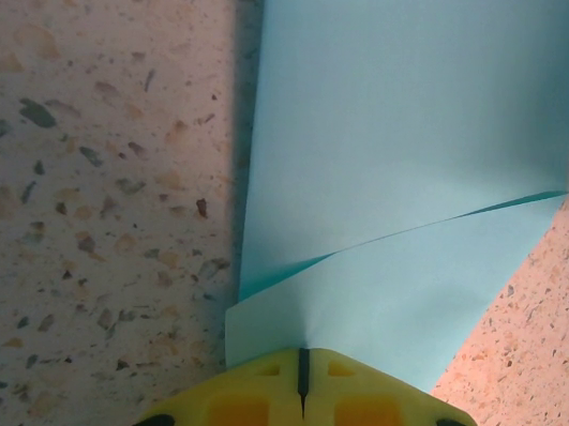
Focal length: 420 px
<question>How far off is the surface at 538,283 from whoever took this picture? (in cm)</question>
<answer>12.4 centimeters</answer>
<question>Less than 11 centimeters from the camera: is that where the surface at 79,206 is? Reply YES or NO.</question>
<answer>YES</answer>
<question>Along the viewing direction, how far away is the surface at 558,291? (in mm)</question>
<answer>129 millimeters</answer>
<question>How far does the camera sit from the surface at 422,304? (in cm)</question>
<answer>10.5 centimeters</answer>
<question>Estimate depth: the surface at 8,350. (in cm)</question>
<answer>7.0 centimeters</answer>
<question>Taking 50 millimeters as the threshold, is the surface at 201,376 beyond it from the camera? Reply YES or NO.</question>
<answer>YES</answer>
